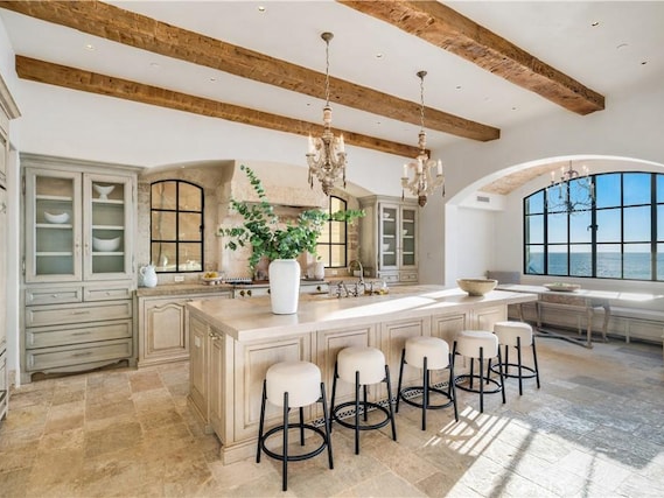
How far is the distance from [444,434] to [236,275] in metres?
3.59

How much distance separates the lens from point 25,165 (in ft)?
12.2

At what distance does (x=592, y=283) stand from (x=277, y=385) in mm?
6672

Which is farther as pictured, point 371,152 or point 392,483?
point 371,152

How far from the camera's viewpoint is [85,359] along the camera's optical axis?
3.98 meters

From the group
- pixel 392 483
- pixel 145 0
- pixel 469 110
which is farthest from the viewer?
pixel 469 110

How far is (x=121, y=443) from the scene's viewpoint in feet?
8.50

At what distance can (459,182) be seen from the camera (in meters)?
6.24

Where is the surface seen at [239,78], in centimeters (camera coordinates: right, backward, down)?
(-97, -385, -179)

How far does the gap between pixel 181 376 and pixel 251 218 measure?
241cm

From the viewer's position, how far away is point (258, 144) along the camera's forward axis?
16.8 ft

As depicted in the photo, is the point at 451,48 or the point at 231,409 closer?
the point at 231,409

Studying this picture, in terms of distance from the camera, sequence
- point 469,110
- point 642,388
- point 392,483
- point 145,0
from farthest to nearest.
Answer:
1. point 469,110
2. point 642,388
3. point 145,0
4. point 392,483

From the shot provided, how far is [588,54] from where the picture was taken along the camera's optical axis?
11.5ft

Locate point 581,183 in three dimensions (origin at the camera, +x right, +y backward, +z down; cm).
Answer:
(459, -689, -120)

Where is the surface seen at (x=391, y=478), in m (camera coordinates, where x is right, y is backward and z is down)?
(0.35, -2.21, 1.37)

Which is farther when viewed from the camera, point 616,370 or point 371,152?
point 371,152

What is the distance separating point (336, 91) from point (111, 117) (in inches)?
101

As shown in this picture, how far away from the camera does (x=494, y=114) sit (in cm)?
501

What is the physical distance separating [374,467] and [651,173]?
22.5 ft

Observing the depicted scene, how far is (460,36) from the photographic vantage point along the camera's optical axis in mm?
2850

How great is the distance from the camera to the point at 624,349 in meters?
5.20

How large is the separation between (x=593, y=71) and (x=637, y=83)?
0.73 metres
